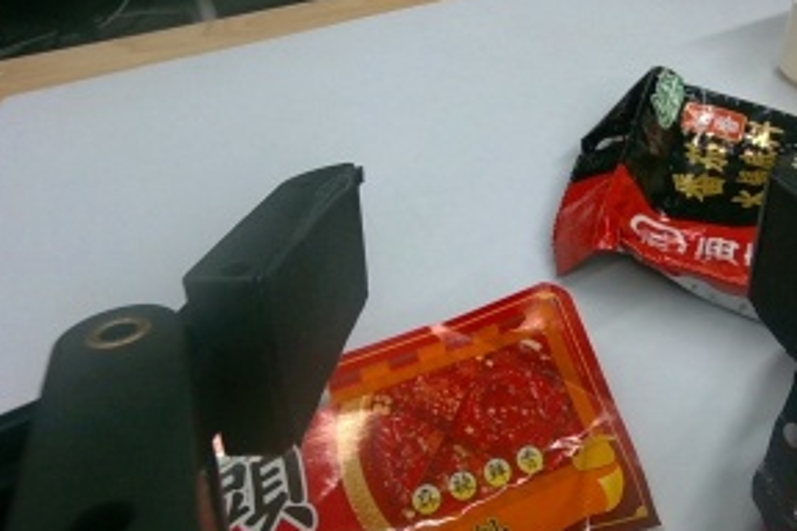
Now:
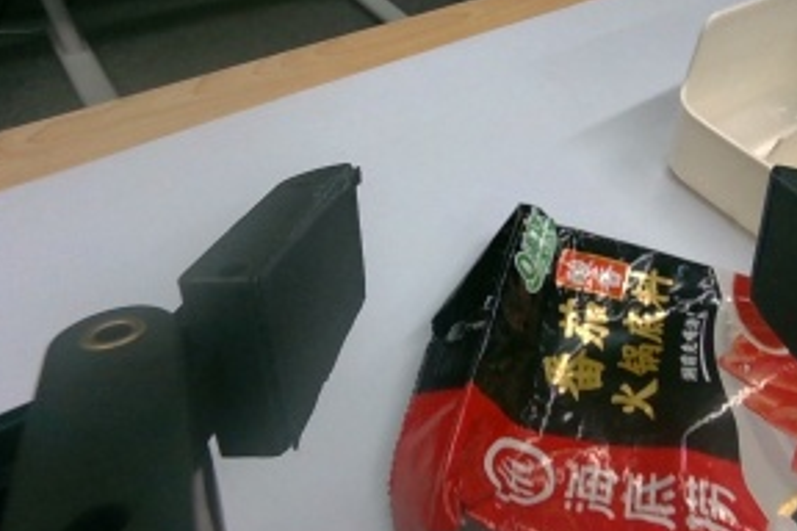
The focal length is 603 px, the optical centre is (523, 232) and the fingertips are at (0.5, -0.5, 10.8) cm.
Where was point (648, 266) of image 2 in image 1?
[762, 119]
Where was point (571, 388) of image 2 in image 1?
[696, 194]
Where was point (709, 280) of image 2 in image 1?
out of view
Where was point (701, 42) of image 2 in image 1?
out of view
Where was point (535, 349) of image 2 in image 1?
[666, 167]
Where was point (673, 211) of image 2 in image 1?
[781, 99]
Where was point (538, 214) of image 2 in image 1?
[669, 73]
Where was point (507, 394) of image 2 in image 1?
[646, 186]
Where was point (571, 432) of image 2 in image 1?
[699, 217]
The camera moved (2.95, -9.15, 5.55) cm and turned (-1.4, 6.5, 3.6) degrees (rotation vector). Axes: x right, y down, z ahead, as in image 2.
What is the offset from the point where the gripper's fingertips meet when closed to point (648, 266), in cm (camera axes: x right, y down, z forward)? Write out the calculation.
In image 1: (762, 119)
Lens distortion: small
Corrected for the turn = (762, 119) rotated by (1.4, -6.5, -3.6) degrees = (679, 96)
Parallax in y = 96 − 266 = -170 px
Pixels from centre = 96 − 232 = -136 px
Depth = (focal length × move down − pixels from centre × move ahead) ÷ parallax = (603 × (-9.15) − (-136) × 5.55) ÷ (-170) = (-5517.45 − (-754.8)) ÷ (-170) = -4762.65 ÷ (-170) = 28.0 cm
Right of the camera = (x − centre x) × depth ÷ focal length = (648 − 523) × 28.0 ÷ 603 = 5.8 cm
Down from the camera = (y − centre y) × depth ÷ focal length = (266 − 232) × 28.0 ÷ 603 = 1.6 cm
From the fingertips = (right, down, depth) − fingertips = (5.8, 1.6, 28.0) − (0.5, -0.5, 10.8) = (5.3, 2.1, 17.2) cm
Would the fingertips close on that exact spot? no
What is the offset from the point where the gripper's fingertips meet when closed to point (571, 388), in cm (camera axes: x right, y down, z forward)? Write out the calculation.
In image 1: (696, 194)
Lens distortion: small
Corrected for the turn = (696, 194) rotated by (1.4, -6.5, -3.6) degrees = (621, 172)
Parallax in y = 172 − 388 = -216 px
Pixels from centre = 172 − 232 = -60 px
Depth = (focal length × move down − pixels from centre × move ahead) ÷ parallax = (603 × (-9.15) − (-60) × 5.55) ÷ (-216) = (-5517.45 − (-333)) ÷ (-216) = -5184.45 ÷ (-216) = 24.0 cm
Right of the camera = (x − centre x) × depth ÷ focal length = (571 − 523) × 24.0 ÷ 603 = 1.9 cm
Down from the camera = (y − centre y) × depth ÷ focal length = (388 − 232) × 24.0 ÷ 603 = 6.2 cm
From the fingertips = (right, down, depth) − fingertips = (1.9, 6.2, 24.0) − (0.5, -0.5, 10.8) = (1.4, 6.7, 13.2) cm
Would the fingertips close on that exact spot? no
